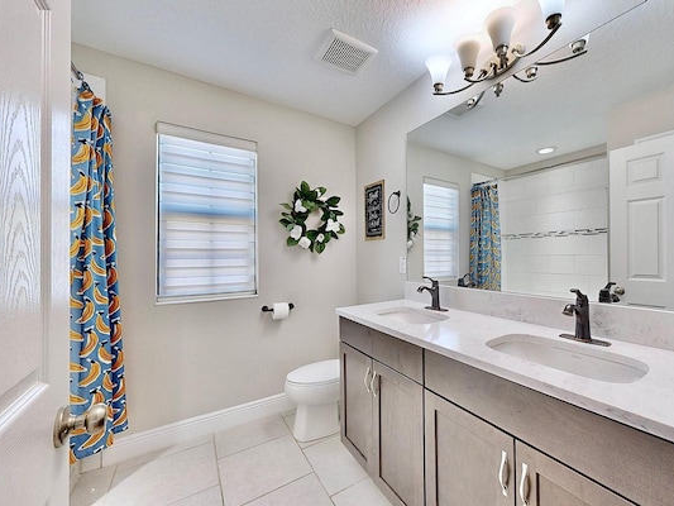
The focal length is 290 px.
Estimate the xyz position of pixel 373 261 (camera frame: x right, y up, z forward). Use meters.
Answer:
(0.31, -0.07, 2.39)

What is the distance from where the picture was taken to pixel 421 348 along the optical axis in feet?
3.85

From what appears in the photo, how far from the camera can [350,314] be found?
1663mm

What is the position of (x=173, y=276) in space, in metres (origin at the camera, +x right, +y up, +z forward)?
(-1.06, -0.15, 1.95)

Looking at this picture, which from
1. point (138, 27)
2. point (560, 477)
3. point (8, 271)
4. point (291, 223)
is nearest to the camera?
point (8, 271)

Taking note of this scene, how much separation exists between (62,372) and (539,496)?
3.96ft

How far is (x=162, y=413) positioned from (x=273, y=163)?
72.8 inches

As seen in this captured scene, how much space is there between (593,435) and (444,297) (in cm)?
113

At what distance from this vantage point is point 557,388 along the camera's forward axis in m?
0.73

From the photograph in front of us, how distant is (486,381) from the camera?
92 cm

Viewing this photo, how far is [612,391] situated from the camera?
0.68 meters

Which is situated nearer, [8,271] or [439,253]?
[8,271]

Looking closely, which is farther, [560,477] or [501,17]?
[501,17]

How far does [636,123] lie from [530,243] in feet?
1.93

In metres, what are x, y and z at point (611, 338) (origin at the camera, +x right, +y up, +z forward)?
(1.06, -0.33, 1.07)

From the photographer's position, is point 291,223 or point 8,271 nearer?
point 8,271

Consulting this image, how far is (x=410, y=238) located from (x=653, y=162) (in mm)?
1213

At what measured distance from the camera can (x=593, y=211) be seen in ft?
3.83

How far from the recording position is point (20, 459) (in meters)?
0.44

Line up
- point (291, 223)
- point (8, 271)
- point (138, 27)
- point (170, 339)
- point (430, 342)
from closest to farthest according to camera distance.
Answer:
point (8, 271), point (430, 342), point (138, 27), point (170, 339), point (291, 223)

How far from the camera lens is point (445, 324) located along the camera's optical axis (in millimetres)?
1379

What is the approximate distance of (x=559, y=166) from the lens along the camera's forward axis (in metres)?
1.28

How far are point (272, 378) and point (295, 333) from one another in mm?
371
